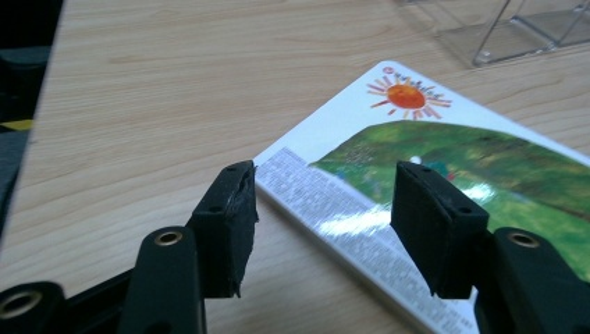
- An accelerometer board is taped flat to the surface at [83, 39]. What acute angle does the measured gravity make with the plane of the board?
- About 90 degrees.
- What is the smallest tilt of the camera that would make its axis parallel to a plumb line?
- About 36 degrees.
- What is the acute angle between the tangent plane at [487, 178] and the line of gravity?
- About 87 degrees.
